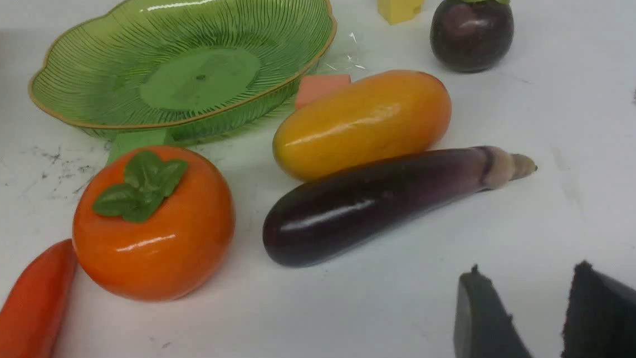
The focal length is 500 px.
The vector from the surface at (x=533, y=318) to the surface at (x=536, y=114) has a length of 16.5 cm.
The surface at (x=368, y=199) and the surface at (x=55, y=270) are 17.5 cm apart.
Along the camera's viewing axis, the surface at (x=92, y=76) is 44.8 cm out.
